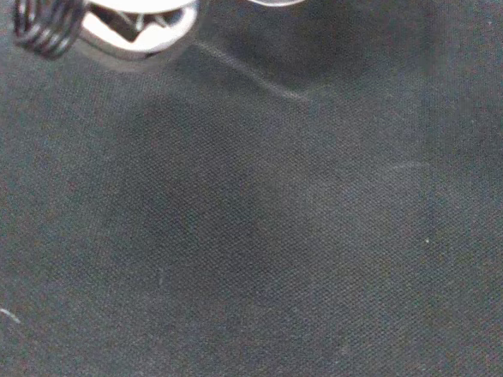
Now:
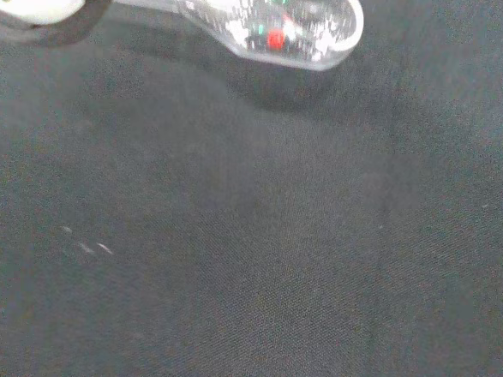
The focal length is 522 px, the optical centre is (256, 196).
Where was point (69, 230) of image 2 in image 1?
out of view
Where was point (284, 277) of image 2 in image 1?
[291, 334]
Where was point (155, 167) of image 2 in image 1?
[82, 181]
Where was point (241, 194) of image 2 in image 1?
[216, 211]
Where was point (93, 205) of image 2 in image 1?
out of view
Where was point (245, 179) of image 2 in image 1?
[221, 189]
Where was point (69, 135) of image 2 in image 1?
out of view
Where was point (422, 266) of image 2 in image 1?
[487, 297]
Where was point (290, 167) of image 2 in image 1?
[285, 166]
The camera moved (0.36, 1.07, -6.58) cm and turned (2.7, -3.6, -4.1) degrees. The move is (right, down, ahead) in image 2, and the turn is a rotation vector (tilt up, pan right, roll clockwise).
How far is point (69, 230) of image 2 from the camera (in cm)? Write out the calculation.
Match in image 1: out of view, so can't triangulate
Estimated depth ≈ 19.0 cm
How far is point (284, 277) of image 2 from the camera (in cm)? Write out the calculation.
Match in image 1: (291, 334)
Lens distortion: small
Without the rotation = (291, 334) rotated by (-2.7, 3.6, 4.1) degrees = (314, 365)
Shift in y = 365 - 277 = 88 px
Pixels from centre = 365 - 196 = 169 px
Depth = (focal length * move down - pixels from centre * move ahead) / shift = (522 * 1.07 - 169 * (-6.58)) / 88 = (558.54 - (-1112.02)) / 88 = 1670.56 / 88 = 19.0 cm
